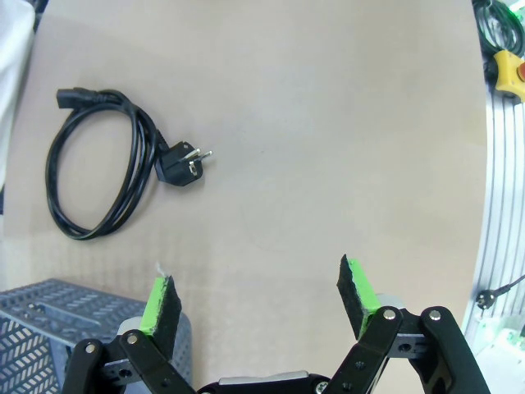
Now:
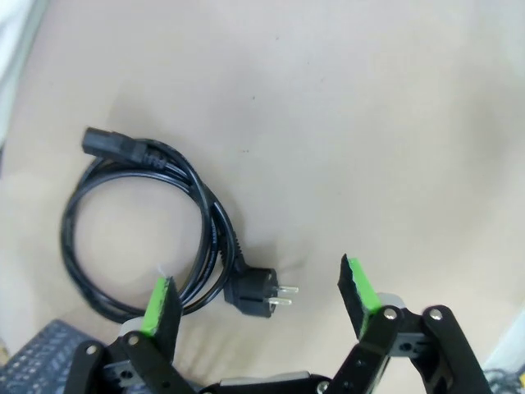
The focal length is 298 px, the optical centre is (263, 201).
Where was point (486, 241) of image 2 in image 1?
[384, 83]
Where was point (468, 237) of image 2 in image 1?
[360, 83]
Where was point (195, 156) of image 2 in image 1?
[128, 93]
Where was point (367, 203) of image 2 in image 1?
[249, 81]
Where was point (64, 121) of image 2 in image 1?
[49, 107]
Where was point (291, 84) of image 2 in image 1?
[177, 32]
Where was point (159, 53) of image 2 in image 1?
[101, 47]
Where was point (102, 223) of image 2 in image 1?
[75, 164]
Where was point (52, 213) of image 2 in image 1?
[42, 174]
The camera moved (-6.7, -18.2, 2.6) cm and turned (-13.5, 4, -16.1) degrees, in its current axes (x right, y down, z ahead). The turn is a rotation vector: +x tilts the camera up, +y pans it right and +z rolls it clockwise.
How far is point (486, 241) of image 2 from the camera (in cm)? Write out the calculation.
Match in image 1: (384, 83)
Lens distortion: too large to triangulate
Depth by eye ≈ 22.4 cm
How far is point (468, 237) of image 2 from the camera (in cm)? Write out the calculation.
Match in image 1: (360, 83)
Lens distortion: too large to triangulate
Depth by eye ≈ 22.3 cm
